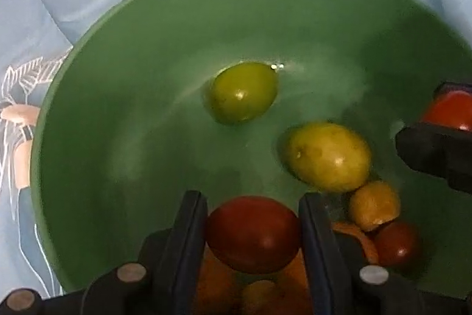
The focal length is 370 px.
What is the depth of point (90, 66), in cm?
16.8
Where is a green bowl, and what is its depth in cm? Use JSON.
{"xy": [109, 101], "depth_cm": 18.4}
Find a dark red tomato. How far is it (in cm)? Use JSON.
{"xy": [253, 233], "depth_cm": 10.7}
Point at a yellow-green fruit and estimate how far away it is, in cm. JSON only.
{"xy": [327, 154], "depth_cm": 18.2}
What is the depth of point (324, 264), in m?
0.083
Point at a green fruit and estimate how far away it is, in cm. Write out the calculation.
Pixel: (243, 91)
Edges: (205, 103), (278, 82)
Span in pixels = sqrt((278 - 205)**2 + (103 - 82)**2) = 76 px
Physical span ~ 4.5 cm
Distance = focal length * physical span / span in pixels = 370 * 4.5 / 76 = 21.9 cm
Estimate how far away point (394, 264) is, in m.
0.158
